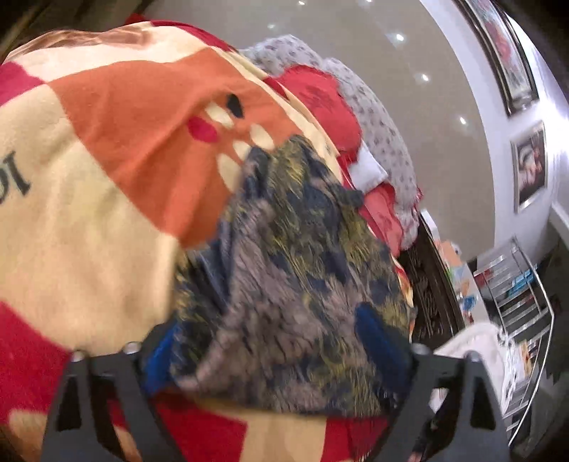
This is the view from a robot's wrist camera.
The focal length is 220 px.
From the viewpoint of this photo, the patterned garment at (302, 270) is 7.7 inches away.
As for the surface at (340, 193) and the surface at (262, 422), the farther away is the surface at (340, 193).
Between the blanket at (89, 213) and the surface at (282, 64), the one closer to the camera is the blanket at (89, 213).
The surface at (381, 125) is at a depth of 31.5 inches.
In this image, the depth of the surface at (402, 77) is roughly 29.4 inches.
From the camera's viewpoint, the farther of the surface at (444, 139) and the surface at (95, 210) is the surface at (444, 139).
